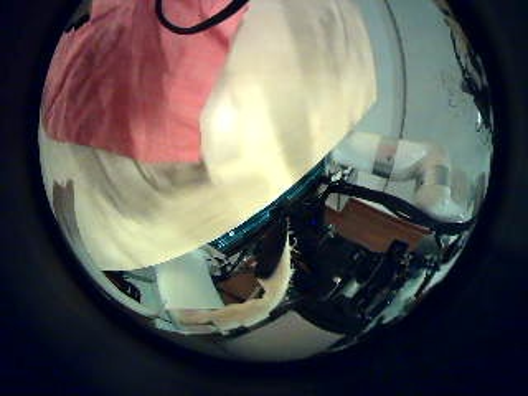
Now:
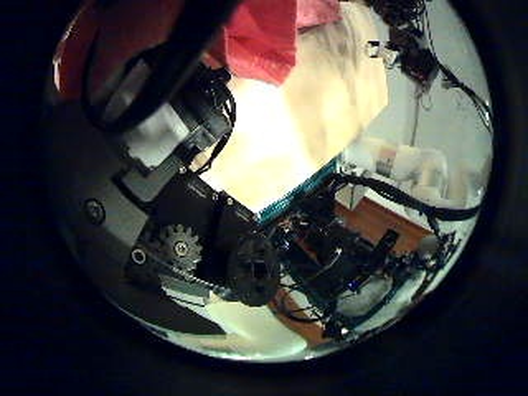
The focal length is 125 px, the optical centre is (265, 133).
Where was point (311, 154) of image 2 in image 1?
[294, 154]
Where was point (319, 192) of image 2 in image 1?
[305, 198]
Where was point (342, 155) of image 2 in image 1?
[331, 156]
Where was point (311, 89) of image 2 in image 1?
[291, 63]
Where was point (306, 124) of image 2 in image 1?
[285, 110]
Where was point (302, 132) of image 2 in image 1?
[281, 122]
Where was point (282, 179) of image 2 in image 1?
[254, 190]
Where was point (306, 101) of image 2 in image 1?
[285, 77]
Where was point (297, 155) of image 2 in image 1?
[275, 156]
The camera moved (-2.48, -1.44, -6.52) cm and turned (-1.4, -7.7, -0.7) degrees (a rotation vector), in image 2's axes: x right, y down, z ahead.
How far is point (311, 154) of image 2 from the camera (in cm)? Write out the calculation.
In image 1: (294, 154)
Lens distortion: small
With the camera's turn undone = (294, 154) rotated by (1.4, 7.7, 0.7) degrees = (312, 152)
Disparity in y = 152 − 154 = -2 px, too small to triangulate
Depth ≈ 22.7 cm
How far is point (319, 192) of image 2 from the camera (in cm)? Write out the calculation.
In image 1: (305, 198)
Lens distortion: too large to triangulate
Depth ≈ 35.0 cm
